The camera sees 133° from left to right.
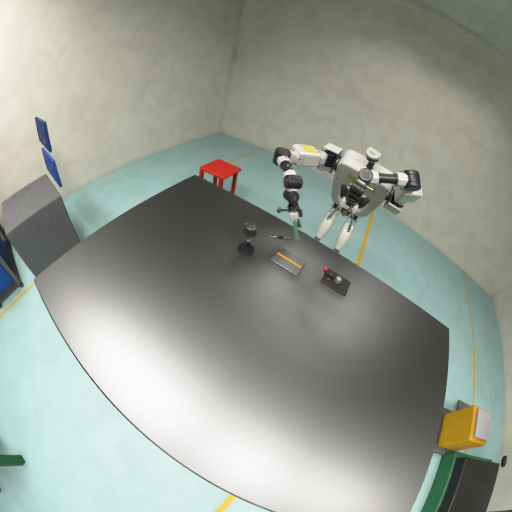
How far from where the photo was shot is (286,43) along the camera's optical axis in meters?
2.767

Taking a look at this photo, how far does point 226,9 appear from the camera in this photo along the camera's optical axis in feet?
7.488

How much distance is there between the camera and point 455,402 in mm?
1457

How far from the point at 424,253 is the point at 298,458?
4.076 meters

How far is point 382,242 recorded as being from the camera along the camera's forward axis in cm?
311.0

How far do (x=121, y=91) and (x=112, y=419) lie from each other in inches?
157.09

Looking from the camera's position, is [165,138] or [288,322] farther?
[165,138]

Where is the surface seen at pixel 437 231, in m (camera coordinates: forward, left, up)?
(3.359, -3.661, 0.494)

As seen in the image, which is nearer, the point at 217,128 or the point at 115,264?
the point at 115,264

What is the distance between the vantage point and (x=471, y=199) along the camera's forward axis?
2579mm

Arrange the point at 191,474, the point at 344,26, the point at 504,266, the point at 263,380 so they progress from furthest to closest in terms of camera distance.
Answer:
the point at 504,266 → the point at 344,26 → the point at 191,474 → the point at 263,380

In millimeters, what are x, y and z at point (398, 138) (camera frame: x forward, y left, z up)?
(2917, -2511, 2071)

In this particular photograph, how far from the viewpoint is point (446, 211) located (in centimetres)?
304.3

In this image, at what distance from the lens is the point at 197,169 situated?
3397mm

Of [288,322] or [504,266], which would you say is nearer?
[288,322]

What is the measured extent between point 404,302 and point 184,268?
1399mm

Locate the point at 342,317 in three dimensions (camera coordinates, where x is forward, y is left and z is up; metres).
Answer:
(1.074, -0.459, -0.326)

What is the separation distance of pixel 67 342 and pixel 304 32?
5.137 meters

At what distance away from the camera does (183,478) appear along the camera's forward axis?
0.903 meters

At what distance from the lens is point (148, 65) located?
2.243m

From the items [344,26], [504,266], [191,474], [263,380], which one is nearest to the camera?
[263,380]

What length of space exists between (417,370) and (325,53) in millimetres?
4613

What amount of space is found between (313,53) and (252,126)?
7.031 ft
